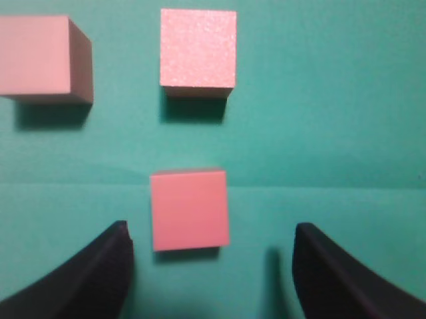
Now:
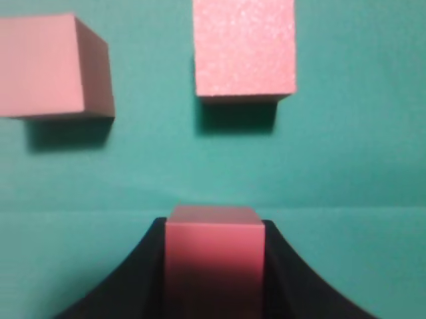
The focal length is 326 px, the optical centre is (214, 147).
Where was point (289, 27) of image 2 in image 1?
[232, 38]
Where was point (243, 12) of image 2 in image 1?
[198, 24]
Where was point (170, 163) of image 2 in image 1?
[138, 144]
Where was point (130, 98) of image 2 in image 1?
[107, 89]
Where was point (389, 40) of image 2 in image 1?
[314, 55]
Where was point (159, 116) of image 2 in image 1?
[130, 105]
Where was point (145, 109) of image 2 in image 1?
[119, 99]
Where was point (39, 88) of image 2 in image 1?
[34, 72]
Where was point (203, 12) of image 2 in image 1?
[167, 22]
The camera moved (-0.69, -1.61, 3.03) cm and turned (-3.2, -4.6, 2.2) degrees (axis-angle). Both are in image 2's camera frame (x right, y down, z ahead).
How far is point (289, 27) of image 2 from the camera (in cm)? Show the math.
Same point in image 1: (232, 38)
Lens distortion: small
Corrected for the turn = (232, 38) rotated by (3.2, 4.6, -2.2) degrees = (254, 15)
Parallax in x = 254 - 289 = -35 px
Pixels from centre = 254 - 214 = 40 px
Depth = (focal length * move right - pixels from centre * move ahead) / parallax = (326 * (-0.69) - 40 * 3.03) / (-35) = (-224.94 - 121.2) / (-35) = -346.14 / (-35) = 9.9 cm
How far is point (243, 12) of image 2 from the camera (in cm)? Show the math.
Same point in image 1: (198, 24)
Lens distortion: small
Corrected for the turn = (198, 24) rotated by (3.2, 4.6, -2.2) degrees = (219, 3)
Parallax in x = 219 - 243 = -24 px
Pixels from centre = 219 - 214 = 5 px
Depth = (focal length * move right - pixels from centre * move ahead) / parallax = (326 * (-0.69) - 5 * 3.03) / (-24) = (-224.94 - 15.15) / (-24) = -240.09 / (-24) = 10.0 cm
